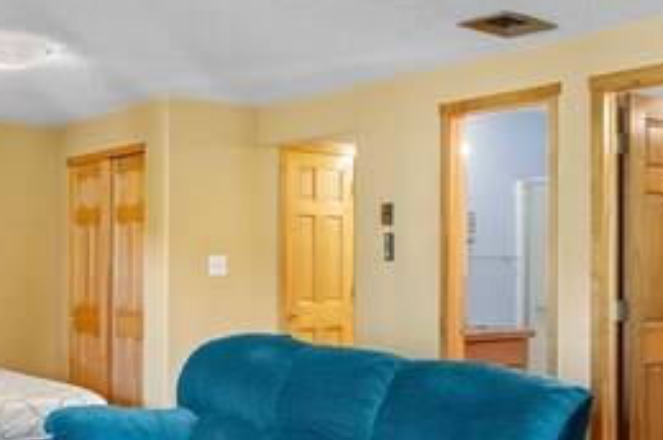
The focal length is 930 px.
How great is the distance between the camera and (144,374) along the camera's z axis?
5.96 m

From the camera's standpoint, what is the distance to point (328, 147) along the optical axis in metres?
6.36

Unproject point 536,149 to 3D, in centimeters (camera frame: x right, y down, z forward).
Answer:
(153, -52, 702)

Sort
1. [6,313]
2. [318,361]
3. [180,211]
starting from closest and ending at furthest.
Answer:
[318,361] → [180,211] → [6,313]

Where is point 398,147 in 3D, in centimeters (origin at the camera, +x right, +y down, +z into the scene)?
(37, -40, 519)

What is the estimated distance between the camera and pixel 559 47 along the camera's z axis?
435 centimetres

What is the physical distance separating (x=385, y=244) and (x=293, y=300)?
1.13 m

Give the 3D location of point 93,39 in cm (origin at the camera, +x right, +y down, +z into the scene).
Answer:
(-112, -85, 436)

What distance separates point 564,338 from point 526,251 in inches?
109

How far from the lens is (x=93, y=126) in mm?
6696

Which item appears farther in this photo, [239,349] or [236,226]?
[236,226]

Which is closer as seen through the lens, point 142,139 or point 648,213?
point 648,213

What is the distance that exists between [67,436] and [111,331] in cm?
246

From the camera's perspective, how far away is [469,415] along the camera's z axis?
10.1ft

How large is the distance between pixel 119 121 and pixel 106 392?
74.7 inches

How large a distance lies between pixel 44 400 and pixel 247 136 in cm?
224

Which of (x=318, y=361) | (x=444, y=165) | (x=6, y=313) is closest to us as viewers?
(x=318, y=361)

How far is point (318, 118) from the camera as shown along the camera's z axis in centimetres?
576

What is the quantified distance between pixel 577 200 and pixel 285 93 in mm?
2136

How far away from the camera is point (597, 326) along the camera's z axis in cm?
417

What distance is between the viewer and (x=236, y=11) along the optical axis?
12.8ft

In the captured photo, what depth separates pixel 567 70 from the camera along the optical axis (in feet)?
14.2

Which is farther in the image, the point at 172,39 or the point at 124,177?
the point at 124,177
